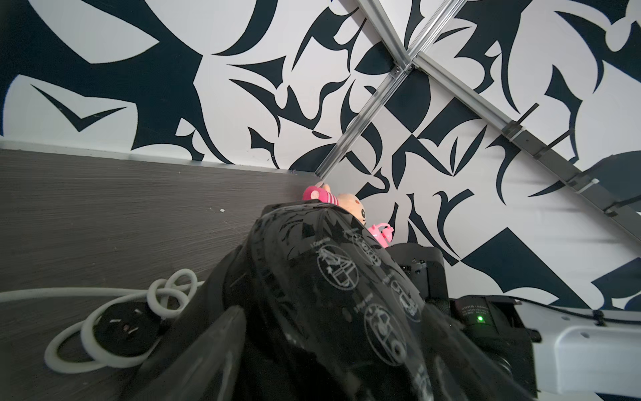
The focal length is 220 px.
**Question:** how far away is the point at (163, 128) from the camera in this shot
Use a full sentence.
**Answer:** The range from the camera to the point at (163, 128) is 0.394 meters.

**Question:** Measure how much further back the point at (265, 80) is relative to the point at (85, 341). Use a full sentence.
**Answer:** From the viewpoint, the point at (265, 80) is farther than the point at (85, 341) by approximately 0.263 meters.

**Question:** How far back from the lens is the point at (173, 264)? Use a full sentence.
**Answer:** The depth of the point at (173, 264) is 0.292 meters.

